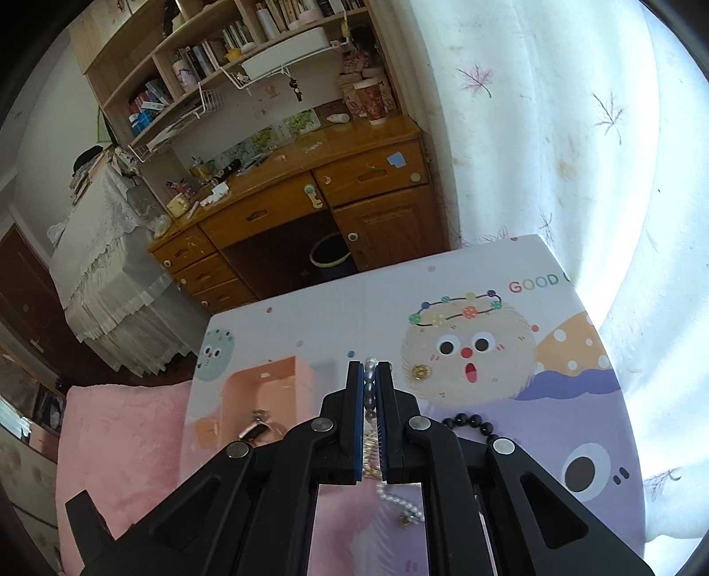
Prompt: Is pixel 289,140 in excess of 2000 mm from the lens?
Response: no

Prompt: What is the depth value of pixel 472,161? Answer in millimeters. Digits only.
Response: 416

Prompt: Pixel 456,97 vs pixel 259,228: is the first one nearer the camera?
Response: yes

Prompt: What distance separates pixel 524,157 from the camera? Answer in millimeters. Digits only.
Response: 361

